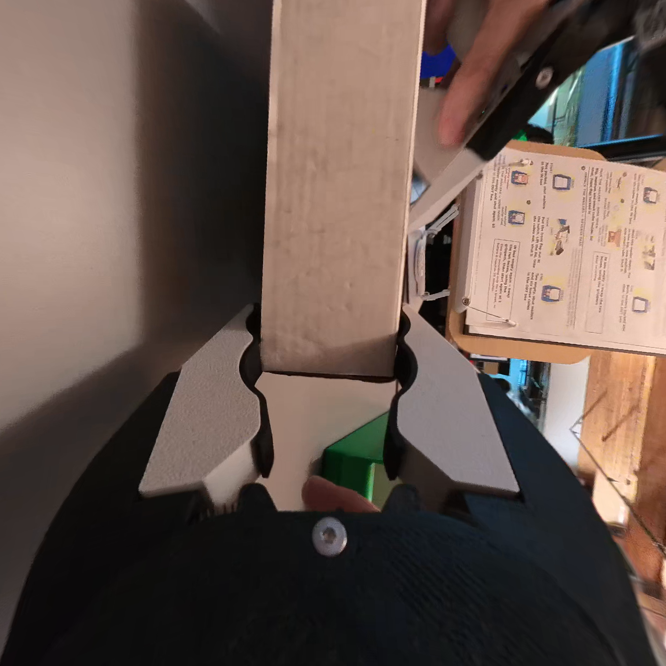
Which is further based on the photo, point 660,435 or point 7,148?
point 660,435

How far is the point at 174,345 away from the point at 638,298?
2.172 feet

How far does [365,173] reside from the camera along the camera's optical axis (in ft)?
0.332

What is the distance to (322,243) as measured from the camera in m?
0.104

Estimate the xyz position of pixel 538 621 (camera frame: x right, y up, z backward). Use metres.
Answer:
(0.029, -0.040, -0.042)

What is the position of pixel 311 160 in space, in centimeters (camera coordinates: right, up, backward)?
(-0.8, 6.0, -10.0)

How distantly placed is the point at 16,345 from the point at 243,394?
0.069m

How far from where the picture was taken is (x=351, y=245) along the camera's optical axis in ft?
0.342

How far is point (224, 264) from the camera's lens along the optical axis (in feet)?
0.499

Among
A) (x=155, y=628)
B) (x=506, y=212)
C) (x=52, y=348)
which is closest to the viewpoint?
(x=155, y=628)

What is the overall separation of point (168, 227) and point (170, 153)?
0.030m

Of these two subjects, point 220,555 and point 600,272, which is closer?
point 220,555

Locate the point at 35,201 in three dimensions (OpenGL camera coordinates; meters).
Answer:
(-0.087, 0.039, -0.085)

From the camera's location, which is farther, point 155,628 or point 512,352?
point 512,352

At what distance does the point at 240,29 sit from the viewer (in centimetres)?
14.7

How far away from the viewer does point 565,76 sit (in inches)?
5.05

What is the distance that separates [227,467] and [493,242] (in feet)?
1.665

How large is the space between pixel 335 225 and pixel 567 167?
564 mm

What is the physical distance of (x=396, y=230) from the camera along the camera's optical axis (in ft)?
0.342

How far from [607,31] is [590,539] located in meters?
0.187

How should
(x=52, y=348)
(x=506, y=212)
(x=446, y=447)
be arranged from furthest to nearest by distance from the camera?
(x=506, y=212) → (x=52, y=348) → (x=446, y=447)

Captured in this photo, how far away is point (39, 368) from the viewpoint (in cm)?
8.9

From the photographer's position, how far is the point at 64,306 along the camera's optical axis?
9.3 centimetres
